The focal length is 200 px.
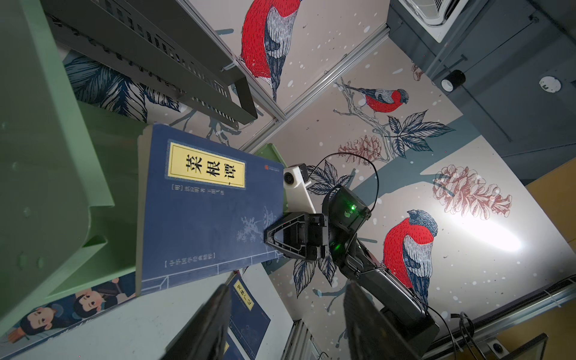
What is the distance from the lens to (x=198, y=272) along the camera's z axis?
7.48 inches

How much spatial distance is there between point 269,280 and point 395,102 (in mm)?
835

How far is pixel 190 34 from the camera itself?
0.370 m

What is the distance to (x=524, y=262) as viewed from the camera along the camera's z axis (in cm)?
67.3

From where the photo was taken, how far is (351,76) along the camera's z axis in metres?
0.849

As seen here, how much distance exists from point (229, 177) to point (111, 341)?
0.378m

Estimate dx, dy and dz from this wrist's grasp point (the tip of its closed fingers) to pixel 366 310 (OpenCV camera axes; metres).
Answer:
(0.030, -0.005, -0.020)

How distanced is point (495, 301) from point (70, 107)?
3.670ft

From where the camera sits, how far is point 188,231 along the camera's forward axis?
187mm

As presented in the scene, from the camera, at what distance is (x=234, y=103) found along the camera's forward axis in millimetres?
395

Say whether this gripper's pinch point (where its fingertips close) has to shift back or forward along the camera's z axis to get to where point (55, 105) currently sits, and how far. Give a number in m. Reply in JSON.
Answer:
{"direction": "forward", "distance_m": 0.022}

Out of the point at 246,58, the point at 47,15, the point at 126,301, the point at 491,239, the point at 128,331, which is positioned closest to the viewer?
the point at 47,15

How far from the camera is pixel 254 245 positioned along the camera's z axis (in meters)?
0.257

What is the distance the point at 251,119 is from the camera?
486 millimetres

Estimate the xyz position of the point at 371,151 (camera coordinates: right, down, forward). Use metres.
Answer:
(0.335, -0.088, 0.801)

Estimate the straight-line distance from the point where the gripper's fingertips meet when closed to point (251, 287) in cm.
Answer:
72.1

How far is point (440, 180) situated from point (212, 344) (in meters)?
0.873

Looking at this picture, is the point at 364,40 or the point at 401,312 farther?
the point at 364,40

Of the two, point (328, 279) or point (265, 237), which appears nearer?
point (265, 237)

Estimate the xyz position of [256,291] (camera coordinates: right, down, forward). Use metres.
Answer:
(-0.111, 0.394, 0.735)

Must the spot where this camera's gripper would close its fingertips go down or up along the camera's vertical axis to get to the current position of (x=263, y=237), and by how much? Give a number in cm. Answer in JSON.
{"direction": "down", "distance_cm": 2.8}

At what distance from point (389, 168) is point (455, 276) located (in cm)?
42.2

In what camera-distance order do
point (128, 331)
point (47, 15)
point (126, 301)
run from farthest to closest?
point (128, 331) → point (126, 301) → point (47, 15)

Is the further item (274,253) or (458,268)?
(458,268)

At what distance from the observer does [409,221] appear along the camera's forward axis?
757 millimetres

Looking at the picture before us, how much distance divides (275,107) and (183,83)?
49.3 cm

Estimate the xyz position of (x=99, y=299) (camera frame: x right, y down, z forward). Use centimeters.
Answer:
(-23.0, 14.3, 24.8)
